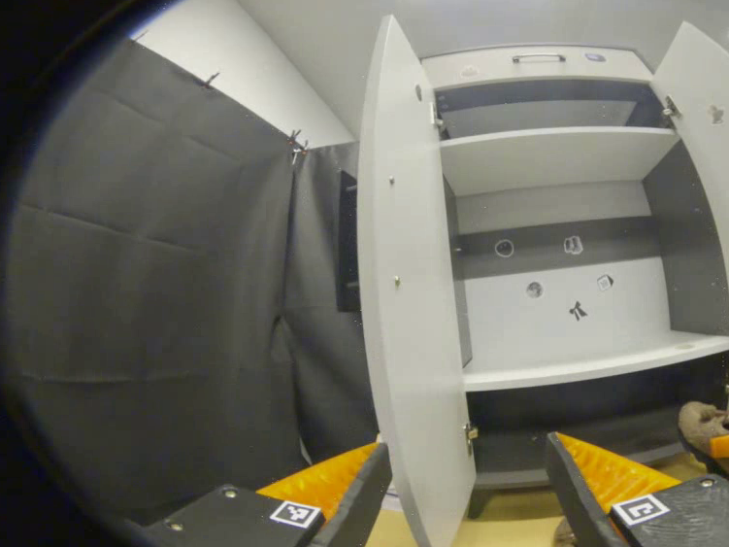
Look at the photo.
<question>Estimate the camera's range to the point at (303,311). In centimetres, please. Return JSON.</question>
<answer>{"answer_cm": 124.8}</answer>
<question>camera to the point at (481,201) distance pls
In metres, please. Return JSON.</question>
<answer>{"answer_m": 0.707}</answer>
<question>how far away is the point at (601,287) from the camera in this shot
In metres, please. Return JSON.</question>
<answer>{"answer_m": 0.537}</answer>
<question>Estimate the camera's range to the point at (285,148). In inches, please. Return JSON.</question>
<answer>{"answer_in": 58.1}</answer>
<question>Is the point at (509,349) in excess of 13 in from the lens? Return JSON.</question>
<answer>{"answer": true}</answer>
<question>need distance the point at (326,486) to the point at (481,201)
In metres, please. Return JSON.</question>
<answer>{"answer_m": 0.743}</answer>
